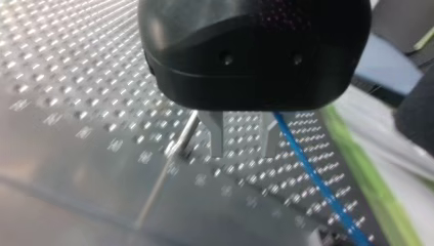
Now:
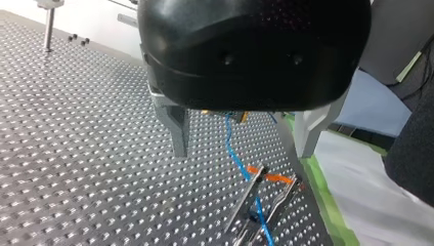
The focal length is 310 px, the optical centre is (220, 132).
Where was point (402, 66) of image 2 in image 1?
[422, 34]
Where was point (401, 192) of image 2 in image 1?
[410, 142]
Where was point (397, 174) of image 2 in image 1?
[406, 128]
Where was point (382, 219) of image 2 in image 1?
[391, 149]
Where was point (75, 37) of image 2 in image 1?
out of view
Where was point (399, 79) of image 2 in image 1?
[417, 47]
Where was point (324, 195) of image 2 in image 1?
[332, 113]
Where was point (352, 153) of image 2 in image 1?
[363, 99]
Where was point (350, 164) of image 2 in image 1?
[360, 106]
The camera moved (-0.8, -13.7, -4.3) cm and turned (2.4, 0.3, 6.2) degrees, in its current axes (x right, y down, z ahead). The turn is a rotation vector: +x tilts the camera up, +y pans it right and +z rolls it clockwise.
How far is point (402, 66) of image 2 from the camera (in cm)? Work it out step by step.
Same point in image 1: (422, 34)
Lens distortion: small
Corrected for the turn = (422, 34) rotated by (-2.4, -0.3, -6.2) degrees = (406, 28)
Disparity in y = 28 - 66 = -38 px
Pixels from centre = 28 - 132 = -104 px
Depth = (focal length * move down - pixels from centre * move ahead) / disparity = (310 * (-13.7) - (-104) * (-4.3)) / (-38) = (-4247 - 447.2) / (-38) = -4694.2 / (-38) = 123.5 cm
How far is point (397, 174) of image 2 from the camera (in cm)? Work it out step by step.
Same point in image 1: (406, 128)
Lens distortion: small
Corrected for the turn = (406, 128) rotated by (-2.4, -0.3, -6.2) degrees = (403, 121)
Disparity in y = 121 - 174 = -53 px
Pixels from centre = 121 - 132 = -11 px
Depth = (focal length * move down - pixels from centre * move ahead) / disparity = (310 * (-13.7) - (-11) * (-4.3)) / (-53) = (-4247 - 47.3) / (-53) = -4294.3 / (-53) = 81.0 cm
